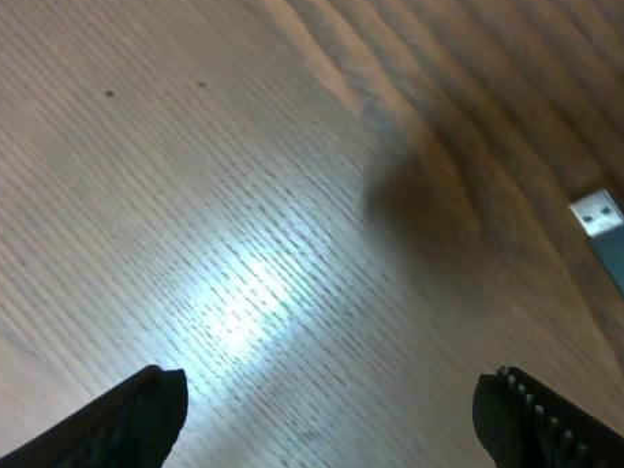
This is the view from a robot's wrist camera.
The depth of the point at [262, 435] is 19.3 centimeters.
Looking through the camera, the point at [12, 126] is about 19.4 centimeters away.
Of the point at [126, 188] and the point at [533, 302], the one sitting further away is the point at [126, 188].
